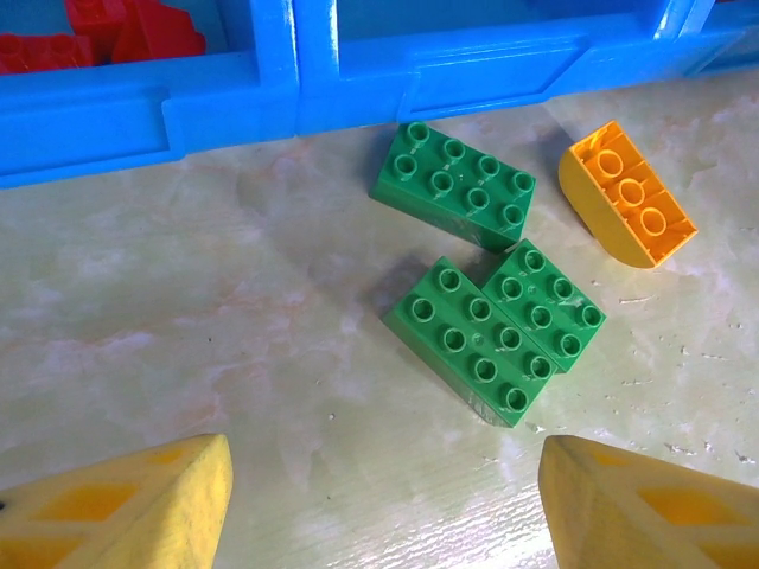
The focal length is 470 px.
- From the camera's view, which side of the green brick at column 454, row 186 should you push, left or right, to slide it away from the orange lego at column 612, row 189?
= right
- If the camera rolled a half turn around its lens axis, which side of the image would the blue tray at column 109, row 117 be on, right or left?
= right
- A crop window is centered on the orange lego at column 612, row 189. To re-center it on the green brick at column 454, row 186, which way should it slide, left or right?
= left
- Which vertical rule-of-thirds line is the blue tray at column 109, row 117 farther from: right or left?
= right
